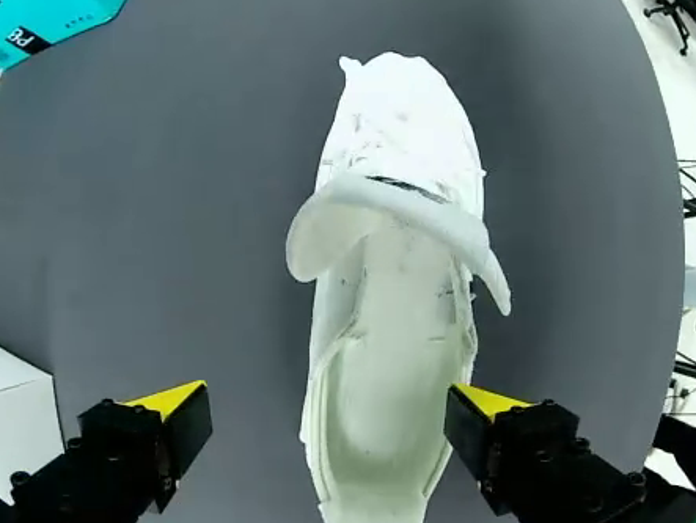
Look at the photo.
**What is the distance between the camera and the surface at x=206, y=91? [cm] Just the number.**
23.5

**Say the depth of the surface at x=286, y=52. [cm] Just the number.**
23.7

**Estimate the camera's range to the surface at x=596, y=318. [cm] Just the number.**
23.0

**depth from camera for the surface at x=143, y=272
[cm] Just the number.**
22.8

